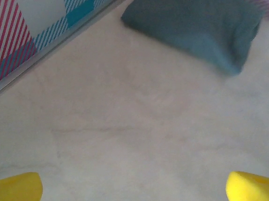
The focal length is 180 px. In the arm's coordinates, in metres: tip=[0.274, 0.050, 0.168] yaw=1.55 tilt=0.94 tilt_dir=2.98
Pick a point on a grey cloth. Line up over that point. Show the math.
Grey cloth: pixel (196, 28)
Where the gripper would land: (109, 196)
Offset right in the image ≈ 0.129 m
Offset up in the image ≈ 0.261 m
Image right, in the arm's axes = (cos(yaw), sin(yaw)) = (cos(1.55), sin(1.55)) = (0.021, 1.000)
Image up, in the arm's axes = (-sin(yaw), cos(yaw)) = (-1.000, 0.021)
Move = offset right · image right + offset up · image up = 0.129 · (0.021, 1.000) + 0.261 · (-1.000, 0.021) = (-0.258, 0.134) m
Target = tip + move = (0.274, 0.050) + (-0.258, 0.134) = (0.016, 0.184) m
Length of the move = √((-0.258)² + 0.134²) = 0.291 m
Lined up already (within 0.02 m)? 0.291 ≥ 0.02, so no
